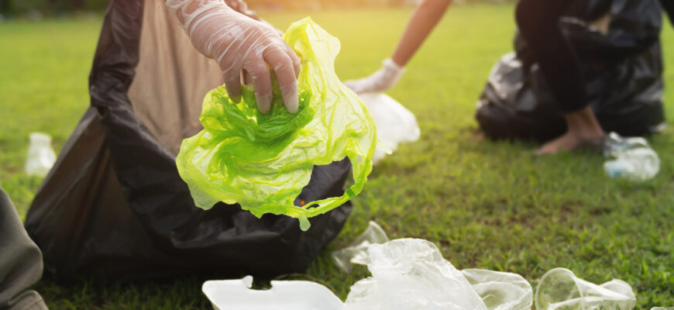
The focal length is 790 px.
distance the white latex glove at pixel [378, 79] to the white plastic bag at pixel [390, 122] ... 16 cm
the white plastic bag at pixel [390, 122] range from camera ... 233 cm
